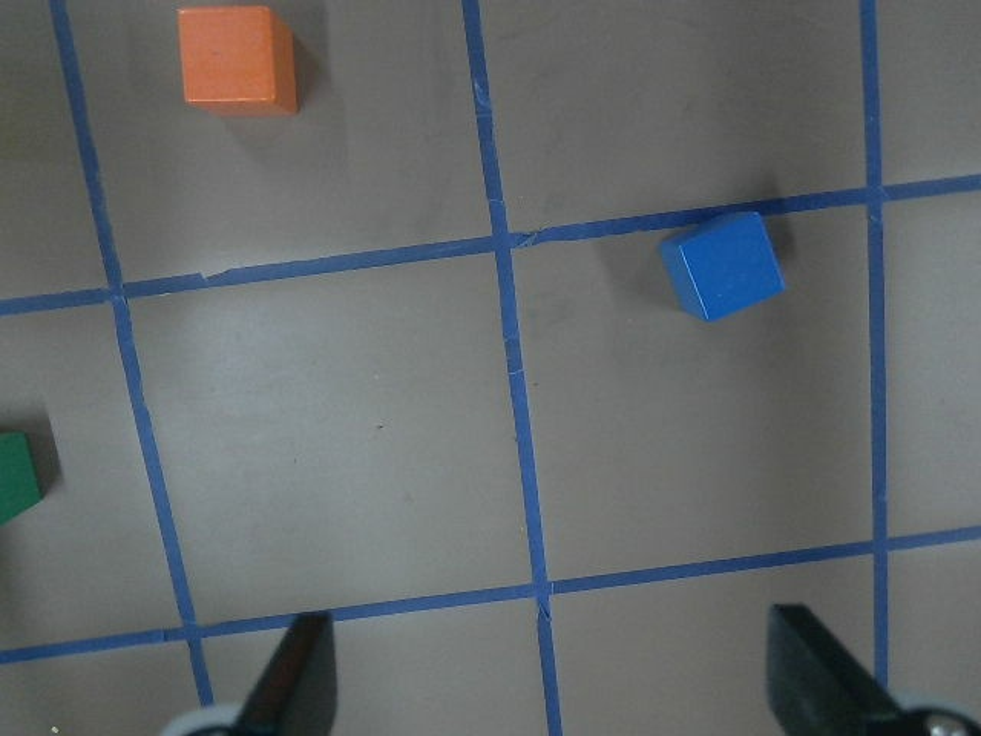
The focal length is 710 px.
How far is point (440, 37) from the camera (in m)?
0.426
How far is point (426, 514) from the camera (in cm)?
48.2
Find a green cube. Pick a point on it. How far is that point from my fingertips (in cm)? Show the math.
Where the fingertips would meet: at (546, 624), depth: about 16.0 cm
Green cube: at (19, 482), depth: about 45.2 cm
Forward = object depth - fingertip depth = 45.2 - 16.0 = 29.2 cm
Right of the fingertips: about -31.4 cm
Down from the fingertips: about 1.5 cm
Distance = sqrt(forward^2 + right^2 + down^2) = sqrt(29.2^2 + (-31.4)^2 + 1.5^2) = 42.9 cm
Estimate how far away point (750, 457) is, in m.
0.479
